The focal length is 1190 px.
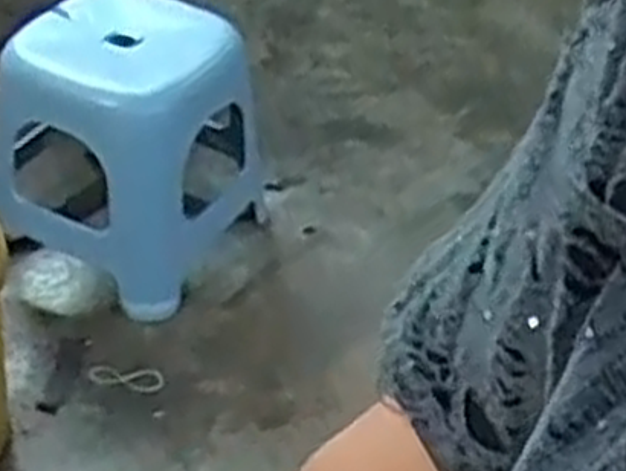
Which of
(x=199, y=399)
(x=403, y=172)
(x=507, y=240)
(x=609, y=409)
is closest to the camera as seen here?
(x=609, y=409)

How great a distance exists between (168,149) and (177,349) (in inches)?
9.91

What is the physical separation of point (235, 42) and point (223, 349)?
0.40 metres

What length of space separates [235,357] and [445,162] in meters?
0.57

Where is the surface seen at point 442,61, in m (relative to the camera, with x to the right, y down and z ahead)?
(0.225, -0.306, 2.172)

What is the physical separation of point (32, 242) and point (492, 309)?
1.37 metres

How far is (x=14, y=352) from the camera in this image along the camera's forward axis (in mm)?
1425

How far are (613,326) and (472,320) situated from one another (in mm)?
64

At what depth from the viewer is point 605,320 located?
24.7 cm

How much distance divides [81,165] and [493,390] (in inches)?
52.59

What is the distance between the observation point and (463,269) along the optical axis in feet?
1.06

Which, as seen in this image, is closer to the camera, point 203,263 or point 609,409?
point 609,409

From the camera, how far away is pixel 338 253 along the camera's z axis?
65.15 inches

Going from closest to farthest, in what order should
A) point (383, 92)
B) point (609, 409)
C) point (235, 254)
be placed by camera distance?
point (609, 409)
point (235, 254)
point (383, 92)

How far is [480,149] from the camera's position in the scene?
1914 millimetres

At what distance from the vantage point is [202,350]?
4.859 feet

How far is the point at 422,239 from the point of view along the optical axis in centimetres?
174.7

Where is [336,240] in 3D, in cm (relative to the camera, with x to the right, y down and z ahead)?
(3.2, 0.8, 167.7)

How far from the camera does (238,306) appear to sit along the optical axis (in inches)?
60.18

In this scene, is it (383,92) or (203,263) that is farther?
(383,92)

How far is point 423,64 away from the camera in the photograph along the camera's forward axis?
2163mm

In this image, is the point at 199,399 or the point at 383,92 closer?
the point at 199,399

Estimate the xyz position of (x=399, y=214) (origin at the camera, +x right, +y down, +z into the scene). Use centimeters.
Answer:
(12.3, -2.9, 175.3)
